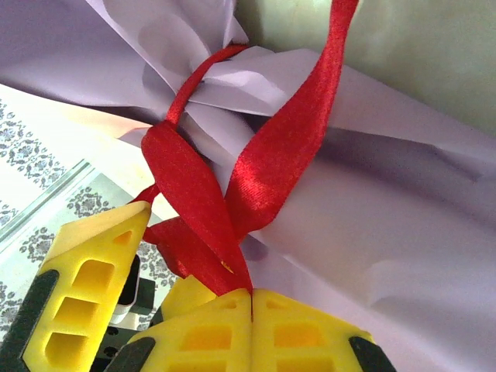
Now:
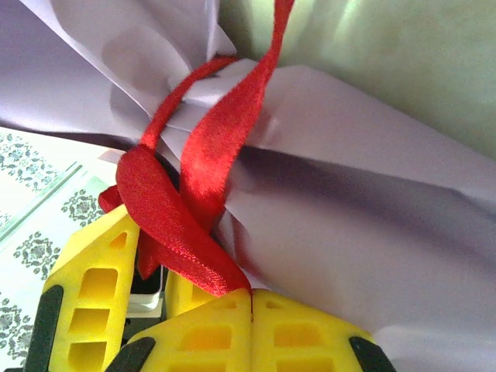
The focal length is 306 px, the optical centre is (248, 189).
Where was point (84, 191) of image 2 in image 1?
[89, 189]
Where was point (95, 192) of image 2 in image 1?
[101, 190]
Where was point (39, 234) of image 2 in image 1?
[45, 230]
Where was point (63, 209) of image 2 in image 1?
[69, 206]
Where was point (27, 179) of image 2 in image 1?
[35, 175]
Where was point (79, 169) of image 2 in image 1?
[86, 166]
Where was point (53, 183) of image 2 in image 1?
[60, 180]
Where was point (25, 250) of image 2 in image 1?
[31, 245]
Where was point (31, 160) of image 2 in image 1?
[40, 157]
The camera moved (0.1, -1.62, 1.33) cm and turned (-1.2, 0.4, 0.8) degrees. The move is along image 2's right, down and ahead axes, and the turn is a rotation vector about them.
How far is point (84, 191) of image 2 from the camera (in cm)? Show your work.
Match in image 1: (89, 189)
Lens distortion: small
Without the rotation = (89, 189) rotated by (1.2, -0.4, -0.8) degrees = (86, 185)
Shift in y = 185 - 191 = -6 px, too small to triangulate
Depth by eye ≈ 74.5 cm
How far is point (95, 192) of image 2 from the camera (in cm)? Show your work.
Match in image 1: (101, 190)
Lens distortion: small
Without the rotation = (101, 190) rotated by (1.2, -0.4, -0.8) degrees = (98, 186)
Shift in y = 186 - 192 = -6 px, too small to triangulate
Depth by eye ≈ 74.8 cm
